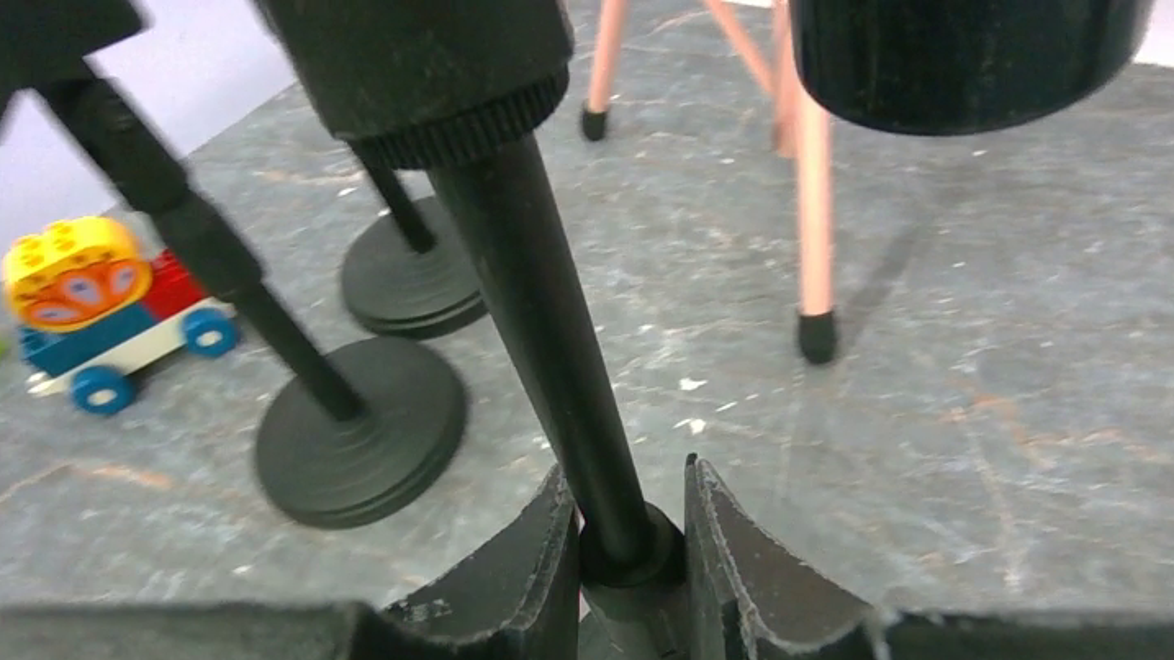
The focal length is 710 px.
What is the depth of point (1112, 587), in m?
0.258
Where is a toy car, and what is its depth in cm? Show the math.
Position in the image: (108, 310)
Opposite edges: (59, 221), (140, 367)
Apparent size = √((140 − 59)² + (367 − 221)²) = 167 px
True size ≈ 8.5 cm
Distance = focal length × true size ÷ apparent size = 710 × 8.5 ÷ 167 = 36.1 cm
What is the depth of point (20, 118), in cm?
53.5
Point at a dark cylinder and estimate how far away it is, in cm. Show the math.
Position in the image: (919, 66)
Opposite edges: (798, 67), (1120, 67)
Apparent size = 1120 − 798 = 322 px
True size ≈ 3.1 cm
Distance = focal length × true size ÷ apparent size = 710 × 3.1 ÷ 322 = 6.8 cm
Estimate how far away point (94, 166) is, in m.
0.214
